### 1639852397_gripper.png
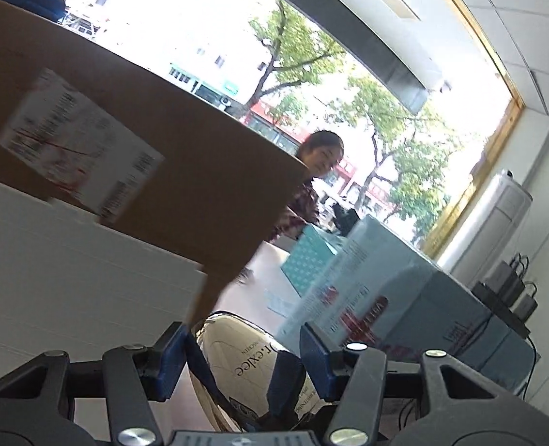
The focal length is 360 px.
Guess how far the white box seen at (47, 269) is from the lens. Looks like 193 mm.
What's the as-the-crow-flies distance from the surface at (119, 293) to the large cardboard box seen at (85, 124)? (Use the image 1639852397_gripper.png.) Just about 141 mm.
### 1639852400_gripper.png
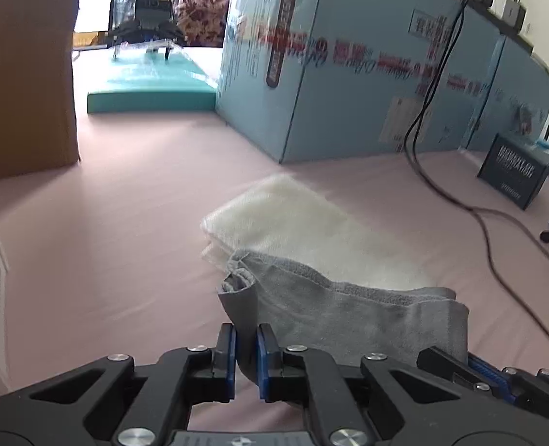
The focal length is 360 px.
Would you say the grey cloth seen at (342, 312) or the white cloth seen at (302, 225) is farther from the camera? The white cloth is deeper.
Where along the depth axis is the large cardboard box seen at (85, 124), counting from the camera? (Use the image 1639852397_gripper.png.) It's roughly 255 mm from the lens.
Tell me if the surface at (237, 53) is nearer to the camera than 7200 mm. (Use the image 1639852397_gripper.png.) Yes
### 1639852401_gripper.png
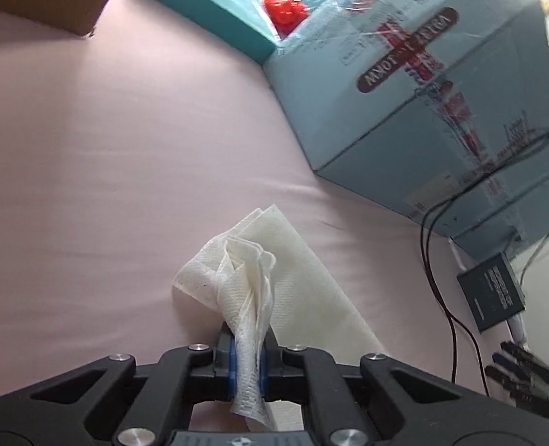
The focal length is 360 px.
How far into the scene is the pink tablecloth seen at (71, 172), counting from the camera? I'd estimate 144 mm.
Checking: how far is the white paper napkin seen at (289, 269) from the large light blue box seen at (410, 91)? Straight line: 197 mm.
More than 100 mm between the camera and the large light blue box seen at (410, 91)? Yes
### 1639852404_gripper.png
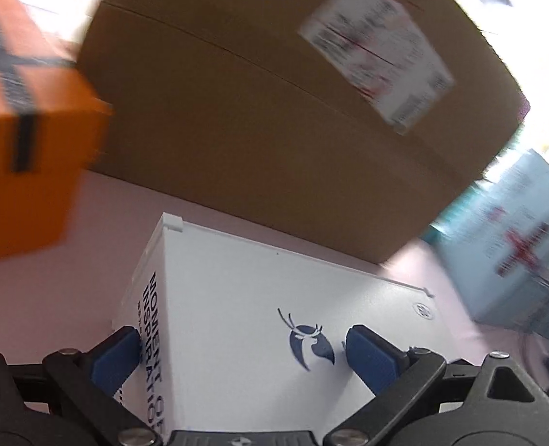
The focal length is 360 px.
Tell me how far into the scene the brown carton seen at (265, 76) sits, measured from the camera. 250 mm or so.
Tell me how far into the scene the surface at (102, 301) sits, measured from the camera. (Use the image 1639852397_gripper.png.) Maybe 213 mm.
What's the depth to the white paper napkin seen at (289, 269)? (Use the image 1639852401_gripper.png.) Approximately 181 mm.
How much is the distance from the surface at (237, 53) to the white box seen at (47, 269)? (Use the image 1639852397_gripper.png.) Straight line: 3527 mm.
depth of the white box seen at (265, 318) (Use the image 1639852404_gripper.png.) Approximately 139 mm.
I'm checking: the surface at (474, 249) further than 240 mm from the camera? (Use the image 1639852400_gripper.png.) Yes
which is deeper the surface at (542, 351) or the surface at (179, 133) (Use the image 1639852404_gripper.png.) My answer is the surface at (542, 351).
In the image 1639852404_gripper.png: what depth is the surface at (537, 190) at Close to 476 mm.
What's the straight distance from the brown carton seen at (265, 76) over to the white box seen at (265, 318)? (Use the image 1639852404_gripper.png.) 182 mm or so.
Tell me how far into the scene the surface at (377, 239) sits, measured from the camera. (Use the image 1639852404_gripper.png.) About 408 mm from the camera.
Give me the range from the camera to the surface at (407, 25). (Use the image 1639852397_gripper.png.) I'd estimate 2883 mm.
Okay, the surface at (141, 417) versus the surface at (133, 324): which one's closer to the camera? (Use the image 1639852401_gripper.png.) The surface at (141, 417), I think.
